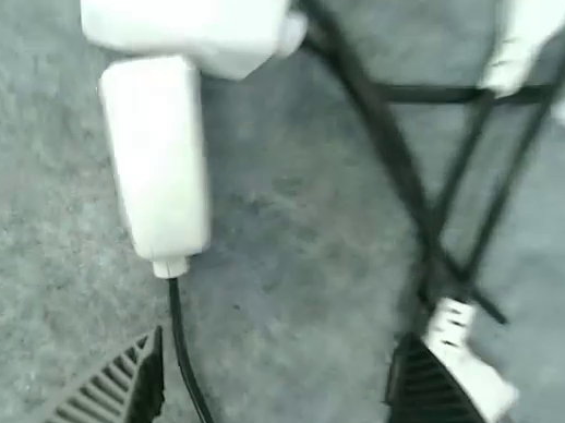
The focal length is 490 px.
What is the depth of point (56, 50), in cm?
14.1
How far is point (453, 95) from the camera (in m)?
0.159
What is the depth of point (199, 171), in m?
0.128
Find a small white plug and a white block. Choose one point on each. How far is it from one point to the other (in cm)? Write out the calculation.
Small white plug: pixel (465, 355), depth ≈ 17.5 cm
White block: pixel (187, 28), depth ≈ 12.5 cm
Difference in the image plane ≈ 13.3 cm
Depth difference = 17.5 - 12.5 = 5.0 cm
Distance = sqrt(difference in the image plane^2 + depth difference^2) = sqrt(13.3^2 + 5.0^2) = 14.2 cm
